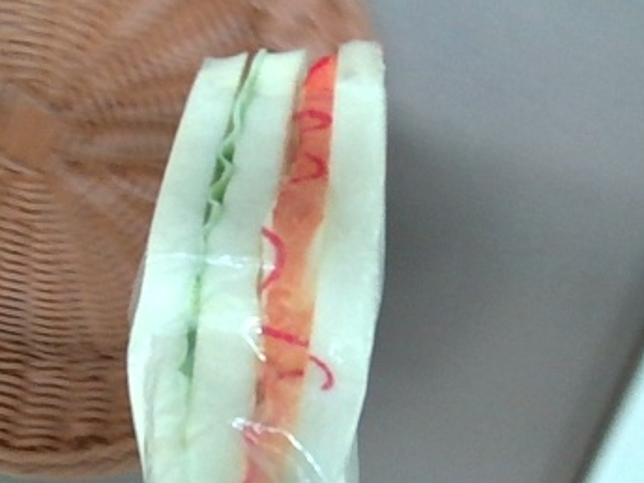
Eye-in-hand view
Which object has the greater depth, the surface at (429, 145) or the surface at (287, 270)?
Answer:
surface at (429, 145)
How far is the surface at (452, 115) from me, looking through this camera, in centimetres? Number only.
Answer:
31.6
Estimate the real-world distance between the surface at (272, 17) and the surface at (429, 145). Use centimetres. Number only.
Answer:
8.7
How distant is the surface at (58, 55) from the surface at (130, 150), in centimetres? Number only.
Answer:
4.8
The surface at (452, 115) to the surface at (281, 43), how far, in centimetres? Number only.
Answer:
8.0
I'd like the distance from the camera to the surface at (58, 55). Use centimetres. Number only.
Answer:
30.0
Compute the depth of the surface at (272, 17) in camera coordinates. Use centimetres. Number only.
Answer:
28.6
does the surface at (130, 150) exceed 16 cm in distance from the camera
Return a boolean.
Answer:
true
